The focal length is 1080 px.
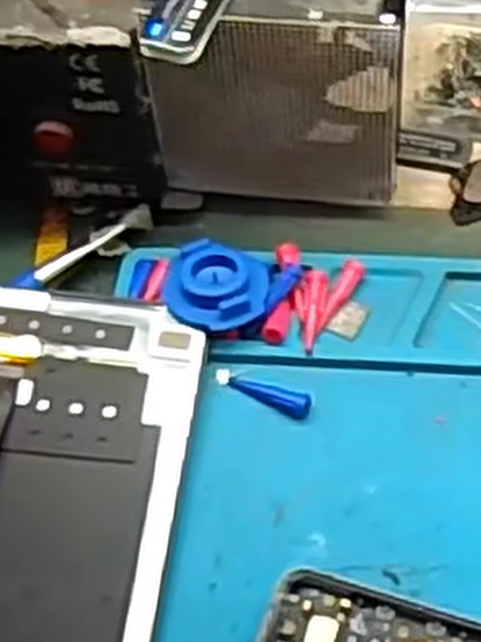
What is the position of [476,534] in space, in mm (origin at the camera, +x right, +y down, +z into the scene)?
(67, 60, 311)

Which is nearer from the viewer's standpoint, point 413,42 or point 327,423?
point 327,423

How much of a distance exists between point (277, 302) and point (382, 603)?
0.099 meters

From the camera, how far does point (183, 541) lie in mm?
317

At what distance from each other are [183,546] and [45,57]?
0.488 ft

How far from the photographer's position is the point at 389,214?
37.5cm

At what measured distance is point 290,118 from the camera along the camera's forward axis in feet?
1.120

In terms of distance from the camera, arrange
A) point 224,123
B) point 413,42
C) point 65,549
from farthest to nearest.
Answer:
point 413,42
point 224,123
point 65,549

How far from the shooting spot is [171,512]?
1.053 ft

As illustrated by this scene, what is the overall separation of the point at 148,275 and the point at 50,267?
3.3 cm

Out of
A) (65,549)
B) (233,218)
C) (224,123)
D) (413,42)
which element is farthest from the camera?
(413,42)

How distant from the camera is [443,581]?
0.997 feet

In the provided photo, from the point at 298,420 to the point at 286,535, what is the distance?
35 mm

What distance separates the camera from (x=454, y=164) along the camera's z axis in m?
0.388

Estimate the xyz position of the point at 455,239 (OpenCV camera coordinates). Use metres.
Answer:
(0.074, -0.028, 0.367)

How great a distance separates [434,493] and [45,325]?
13.1 centimetres

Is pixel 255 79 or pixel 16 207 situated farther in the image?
pixel 16 207

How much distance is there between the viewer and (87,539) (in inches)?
12.29

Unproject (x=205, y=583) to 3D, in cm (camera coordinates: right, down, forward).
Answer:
(-0.9, 7.2, 31.2)

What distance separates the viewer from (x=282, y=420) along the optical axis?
335 millimetres

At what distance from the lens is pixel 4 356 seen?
34.2cm

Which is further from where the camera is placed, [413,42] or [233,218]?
[413,42]

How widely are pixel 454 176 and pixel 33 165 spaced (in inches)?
5.85
